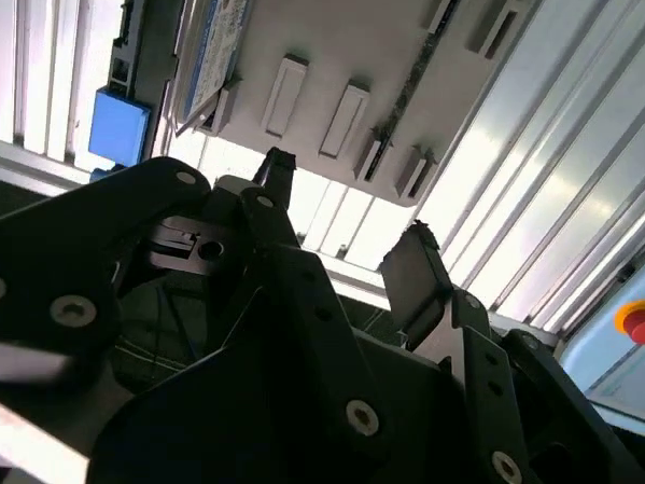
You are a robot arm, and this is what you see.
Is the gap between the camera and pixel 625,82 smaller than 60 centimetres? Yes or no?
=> yes
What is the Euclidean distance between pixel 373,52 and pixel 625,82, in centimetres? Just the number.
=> 18.4
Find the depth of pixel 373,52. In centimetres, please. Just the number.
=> 28.9
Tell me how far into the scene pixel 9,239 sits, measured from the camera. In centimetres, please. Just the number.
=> 6.5
